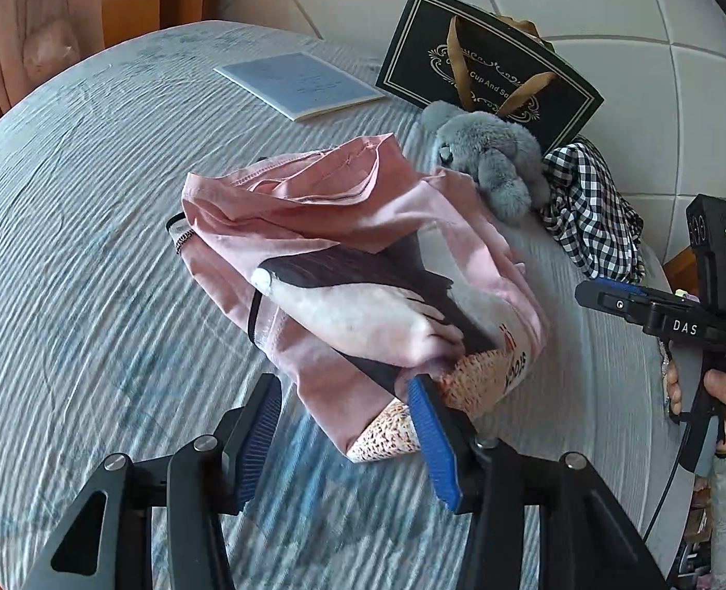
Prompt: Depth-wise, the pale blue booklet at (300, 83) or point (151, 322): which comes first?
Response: point (151, 322)

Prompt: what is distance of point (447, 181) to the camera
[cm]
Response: ~28.1cm

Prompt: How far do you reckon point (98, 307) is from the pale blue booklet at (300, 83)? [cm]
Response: ~36.4cm

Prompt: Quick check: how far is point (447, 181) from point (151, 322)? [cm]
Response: ~27.3cm

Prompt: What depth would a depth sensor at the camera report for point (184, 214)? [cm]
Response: ~20.2cm

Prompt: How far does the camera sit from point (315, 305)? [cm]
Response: ~15.6cm

